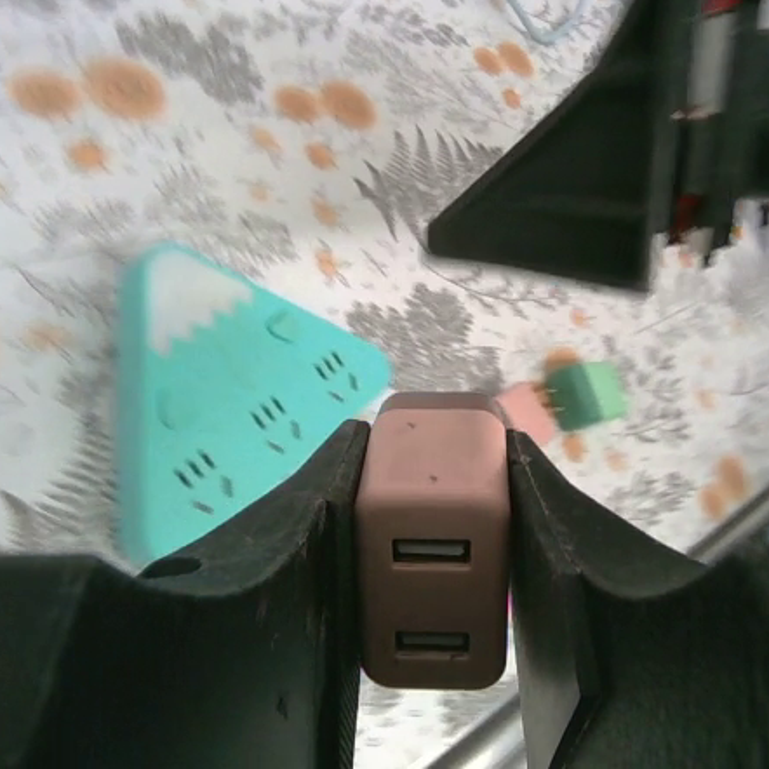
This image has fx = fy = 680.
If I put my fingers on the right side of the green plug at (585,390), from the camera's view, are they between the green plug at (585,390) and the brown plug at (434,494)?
no
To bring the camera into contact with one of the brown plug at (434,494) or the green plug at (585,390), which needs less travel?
the brown plug
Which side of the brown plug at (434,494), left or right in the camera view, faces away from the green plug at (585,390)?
left
